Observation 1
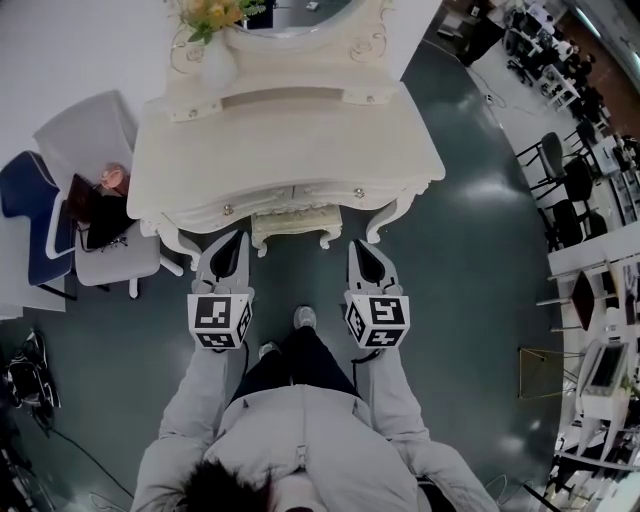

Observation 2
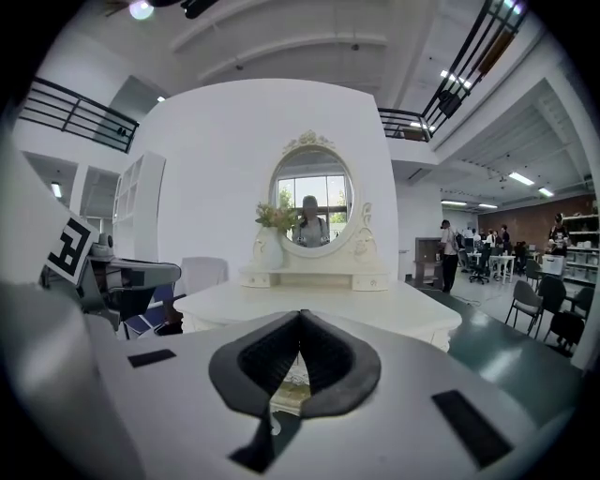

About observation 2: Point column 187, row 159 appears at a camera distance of 0.910 meters.
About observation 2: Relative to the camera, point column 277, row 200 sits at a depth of 0.747 meters.
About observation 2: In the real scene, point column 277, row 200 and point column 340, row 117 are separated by 0.645 meters, point to point.
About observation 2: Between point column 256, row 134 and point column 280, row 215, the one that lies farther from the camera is point column 256, row 134.
